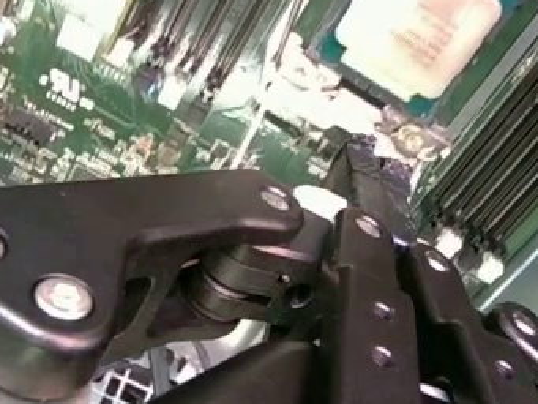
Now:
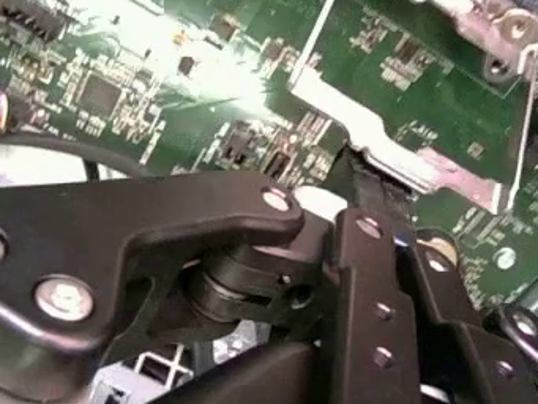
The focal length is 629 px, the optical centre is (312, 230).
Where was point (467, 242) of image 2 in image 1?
hidden
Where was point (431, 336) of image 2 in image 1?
on the gripper
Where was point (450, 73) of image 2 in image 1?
hidden
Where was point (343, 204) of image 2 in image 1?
moved
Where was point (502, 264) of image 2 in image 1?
hidden
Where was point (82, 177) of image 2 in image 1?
hidden
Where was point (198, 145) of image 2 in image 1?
hidden
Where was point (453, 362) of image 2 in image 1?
on the gripper
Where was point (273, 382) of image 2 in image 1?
on the gripper
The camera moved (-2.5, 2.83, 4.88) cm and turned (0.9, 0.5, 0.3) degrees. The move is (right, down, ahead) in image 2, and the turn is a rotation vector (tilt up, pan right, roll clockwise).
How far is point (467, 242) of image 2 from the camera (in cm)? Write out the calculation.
Same point in image 1: hidden, so can't triangulate
Estimated depth ≈ 22.1 cm
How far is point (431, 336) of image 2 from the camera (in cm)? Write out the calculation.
Same point in image 1: it moves with the camera, so can't triangulate
Estimated depth ≈ 10.6 cm
